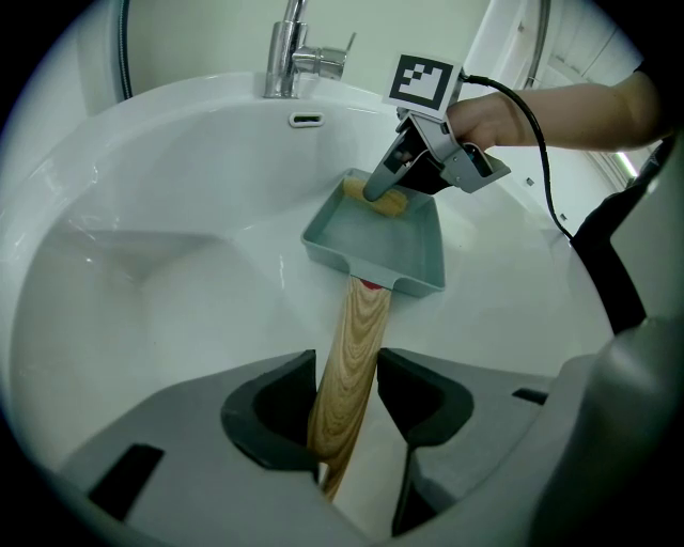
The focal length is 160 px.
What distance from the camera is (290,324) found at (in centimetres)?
13.9

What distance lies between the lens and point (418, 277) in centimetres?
19.9

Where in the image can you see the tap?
(285, 48)

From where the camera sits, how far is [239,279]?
0.480 ft

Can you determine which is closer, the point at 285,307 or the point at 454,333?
the point at 285,307

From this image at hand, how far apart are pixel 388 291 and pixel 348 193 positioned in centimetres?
18.2

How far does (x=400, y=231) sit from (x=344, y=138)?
17.4cm

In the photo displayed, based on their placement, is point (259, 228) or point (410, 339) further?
point (259, 228)

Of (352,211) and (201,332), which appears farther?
(352,211)

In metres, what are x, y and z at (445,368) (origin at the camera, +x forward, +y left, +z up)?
(0.060, -0.046, -0.043)

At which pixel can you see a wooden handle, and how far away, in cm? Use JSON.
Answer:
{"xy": [361, 331], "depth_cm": 10.1}

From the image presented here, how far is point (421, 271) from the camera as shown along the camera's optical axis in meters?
0.204

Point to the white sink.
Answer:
(160,213)

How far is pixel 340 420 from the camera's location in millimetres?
66

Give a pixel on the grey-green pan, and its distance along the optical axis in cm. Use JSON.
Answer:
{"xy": [412, 251], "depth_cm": 22.3}

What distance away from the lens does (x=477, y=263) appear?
9.49 inches

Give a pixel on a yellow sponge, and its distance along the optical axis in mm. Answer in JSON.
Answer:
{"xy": [392, 203], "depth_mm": 223}

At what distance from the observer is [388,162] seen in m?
0.166

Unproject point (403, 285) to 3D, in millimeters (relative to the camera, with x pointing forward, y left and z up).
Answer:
(165, -64, -13)

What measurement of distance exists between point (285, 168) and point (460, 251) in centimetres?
30.1

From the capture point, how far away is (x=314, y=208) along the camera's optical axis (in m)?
0.229

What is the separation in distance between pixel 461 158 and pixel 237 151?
0.229m
